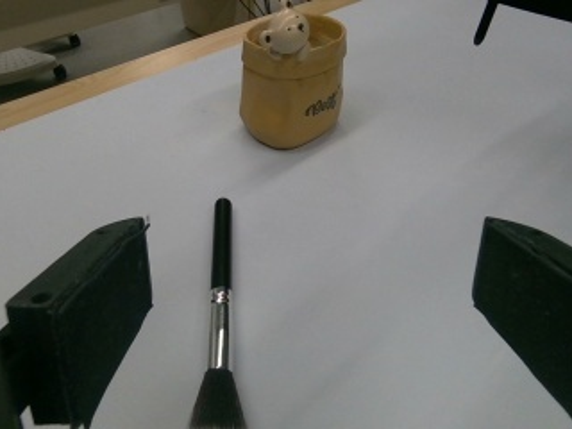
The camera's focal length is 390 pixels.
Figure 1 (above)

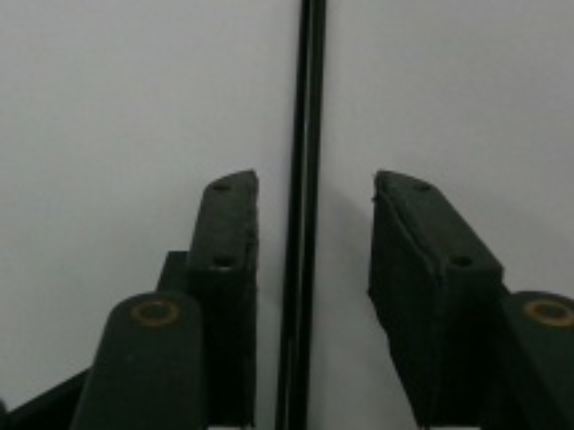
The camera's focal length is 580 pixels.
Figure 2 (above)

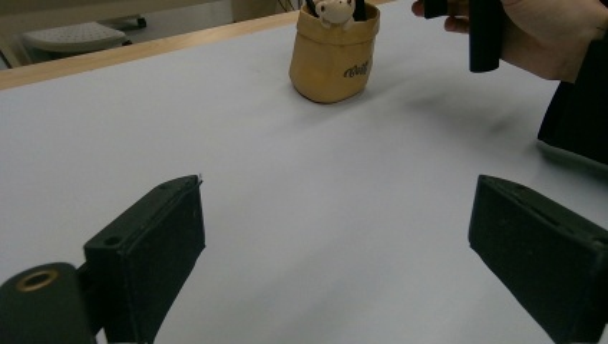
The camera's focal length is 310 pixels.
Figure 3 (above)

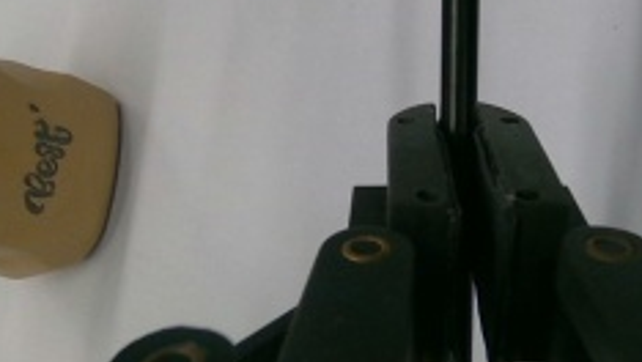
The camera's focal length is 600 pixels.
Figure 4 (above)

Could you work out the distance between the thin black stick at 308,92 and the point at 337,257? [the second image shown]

Just about 3.6 cm.

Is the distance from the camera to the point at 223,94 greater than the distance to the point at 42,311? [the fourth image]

Nope

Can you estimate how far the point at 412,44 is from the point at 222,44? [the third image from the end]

The distance is about 4.2 cm.

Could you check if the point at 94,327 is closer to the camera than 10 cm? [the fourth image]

Nope

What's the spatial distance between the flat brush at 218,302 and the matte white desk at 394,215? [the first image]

Approximately 13.0 cm.

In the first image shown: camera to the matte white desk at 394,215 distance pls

Approximately 26.2 cm.

